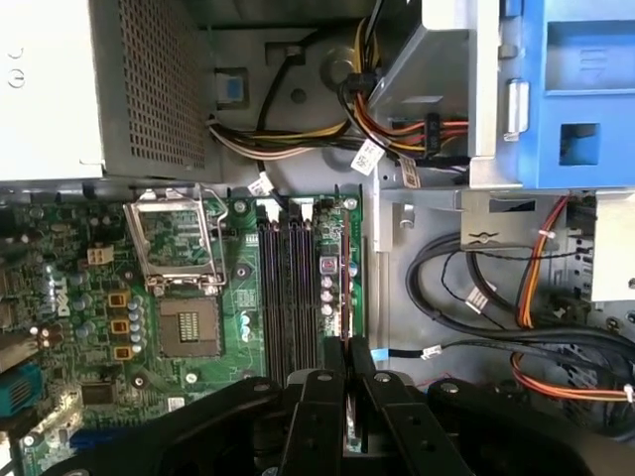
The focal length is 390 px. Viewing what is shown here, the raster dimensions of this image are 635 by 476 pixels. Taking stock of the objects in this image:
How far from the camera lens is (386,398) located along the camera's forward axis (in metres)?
0.102

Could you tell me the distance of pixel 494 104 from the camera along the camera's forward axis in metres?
0.105

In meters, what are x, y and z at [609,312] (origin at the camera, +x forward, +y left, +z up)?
(0.243, -0.182, -0.044)

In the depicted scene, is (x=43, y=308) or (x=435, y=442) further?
(x=43, y=308)

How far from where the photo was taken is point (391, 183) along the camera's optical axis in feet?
0.856

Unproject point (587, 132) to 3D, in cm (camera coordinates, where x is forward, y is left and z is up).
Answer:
(10.5, -7.3, 3.0)

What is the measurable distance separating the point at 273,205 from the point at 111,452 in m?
0.178

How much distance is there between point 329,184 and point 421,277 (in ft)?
0.306

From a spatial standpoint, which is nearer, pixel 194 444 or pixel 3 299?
pixel 194 444

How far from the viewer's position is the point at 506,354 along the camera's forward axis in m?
0.282

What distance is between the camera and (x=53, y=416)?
0.895ft

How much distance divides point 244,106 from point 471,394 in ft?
0.718

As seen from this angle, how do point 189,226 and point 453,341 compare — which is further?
point 453,341

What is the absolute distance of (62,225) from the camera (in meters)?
0.254

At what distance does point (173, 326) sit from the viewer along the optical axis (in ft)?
0.866

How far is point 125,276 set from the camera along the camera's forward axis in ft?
0.855

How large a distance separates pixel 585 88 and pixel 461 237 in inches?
4.72
